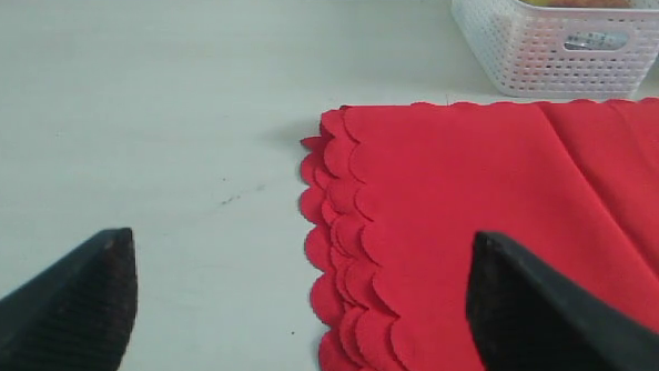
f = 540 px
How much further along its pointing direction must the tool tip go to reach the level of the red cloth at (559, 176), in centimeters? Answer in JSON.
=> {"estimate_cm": 24.8}
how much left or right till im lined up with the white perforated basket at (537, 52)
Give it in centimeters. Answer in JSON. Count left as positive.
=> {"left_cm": -19.5}
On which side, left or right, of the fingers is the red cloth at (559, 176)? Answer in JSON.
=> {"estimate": "right"}
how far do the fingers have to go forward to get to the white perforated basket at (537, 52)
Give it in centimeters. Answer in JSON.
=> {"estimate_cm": 34.9}
